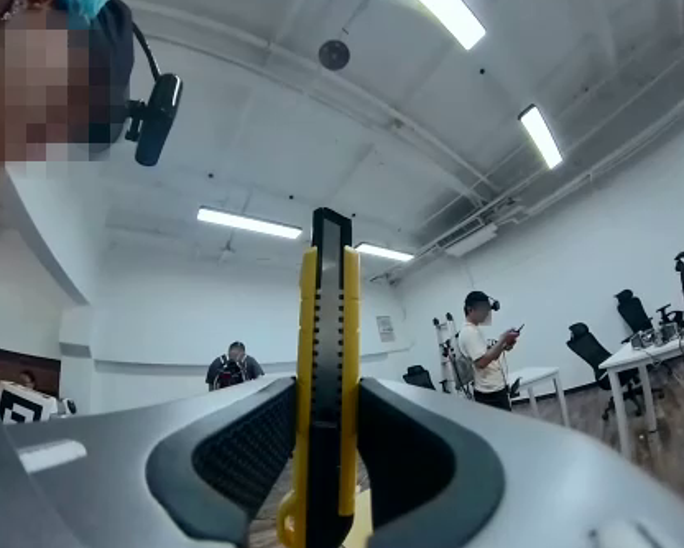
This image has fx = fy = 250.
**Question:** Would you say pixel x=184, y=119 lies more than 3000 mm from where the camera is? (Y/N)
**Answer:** N.

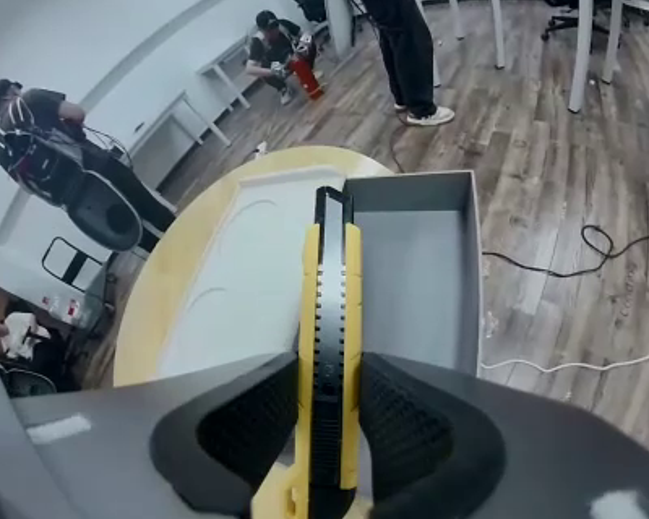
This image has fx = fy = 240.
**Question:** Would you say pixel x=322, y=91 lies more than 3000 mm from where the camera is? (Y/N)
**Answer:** N.

